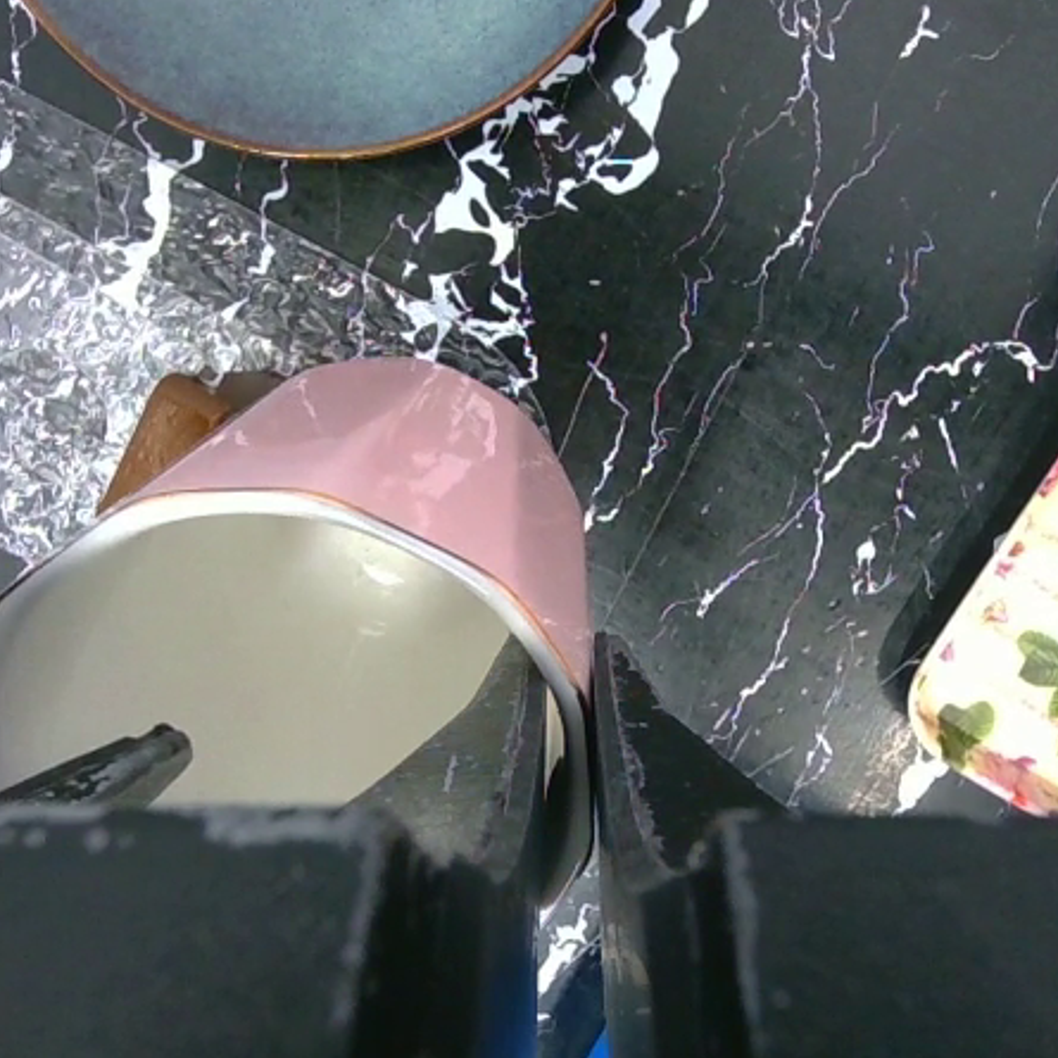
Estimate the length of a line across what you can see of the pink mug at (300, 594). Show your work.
Physical size: about 6.6 cm
Edge pixels: (61, 550), (589, 648)
Apparent size = sqrt((589 - 61)^2 + (648 - 550)^2) = 537 px
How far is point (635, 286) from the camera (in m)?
0.303
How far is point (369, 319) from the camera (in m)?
0.306
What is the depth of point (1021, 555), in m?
0.311
